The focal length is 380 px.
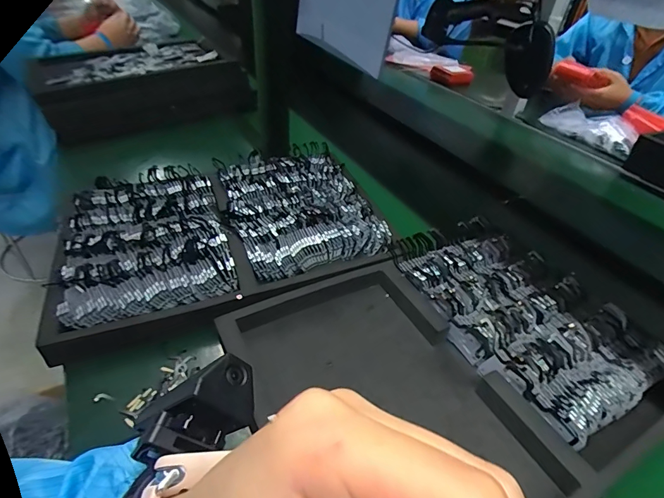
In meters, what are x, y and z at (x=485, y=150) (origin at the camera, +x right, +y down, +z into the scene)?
(0.424, -0.273, 1.063)

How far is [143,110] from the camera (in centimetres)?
86.4

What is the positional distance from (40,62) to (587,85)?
4.302 ft

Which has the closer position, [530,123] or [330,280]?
[330,280]

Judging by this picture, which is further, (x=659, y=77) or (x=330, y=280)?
(x=659, y=77)

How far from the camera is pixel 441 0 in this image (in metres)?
0.866

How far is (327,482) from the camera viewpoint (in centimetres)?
8.4

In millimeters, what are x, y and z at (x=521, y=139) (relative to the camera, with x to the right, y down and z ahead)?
(496, -287, 1008)

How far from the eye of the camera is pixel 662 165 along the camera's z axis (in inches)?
31.49

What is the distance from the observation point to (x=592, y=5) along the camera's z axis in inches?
31.11

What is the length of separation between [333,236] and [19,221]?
3.708 feet

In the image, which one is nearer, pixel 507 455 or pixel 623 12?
pixel 507 455

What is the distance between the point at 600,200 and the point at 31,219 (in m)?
1.536

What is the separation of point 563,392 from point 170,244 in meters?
0.471

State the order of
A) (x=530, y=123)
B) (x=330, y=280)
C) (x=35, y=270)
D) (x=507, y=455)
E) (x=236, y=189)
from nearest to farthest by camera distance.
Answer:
(x=507, y=455) < (x=330, y=280) < (x=236, y=189) < (x=530, y=123) < (x=35, y=270)

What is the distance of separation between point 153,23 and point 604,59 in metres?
1.486

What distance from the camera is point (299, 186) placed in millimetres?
608

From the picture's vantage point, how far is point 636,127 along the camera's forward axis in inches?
34.19

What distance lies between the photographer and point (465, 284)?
459mm

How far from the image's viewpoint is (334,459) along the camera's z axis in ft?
0.277

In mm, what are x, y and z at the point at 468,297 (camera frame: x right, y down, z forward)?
(157, 56, 443)

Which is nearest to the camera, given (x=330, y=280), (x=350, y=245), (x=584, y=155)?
(x=330, y=280)

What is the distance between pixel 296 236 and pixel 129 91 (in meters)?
0.578
